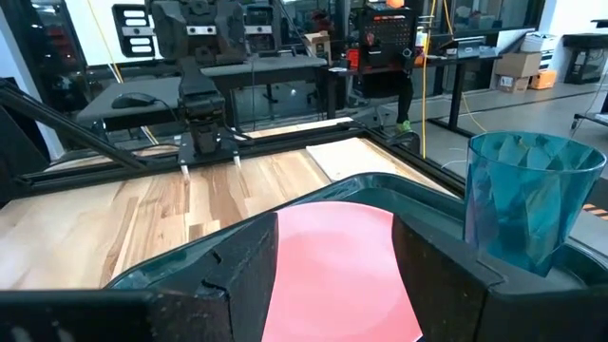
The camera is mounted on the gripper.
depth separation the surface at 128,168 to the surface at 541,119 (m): 2.49
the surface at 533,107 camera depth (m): 3.43
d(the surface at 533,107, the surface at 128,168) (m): 4.08
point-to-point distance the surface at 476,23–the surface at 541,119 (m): 1.41
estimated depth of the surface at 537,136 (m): 0.26
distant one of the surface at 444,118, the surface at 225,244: surface at 444,118
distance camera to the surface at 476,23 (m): 3.65
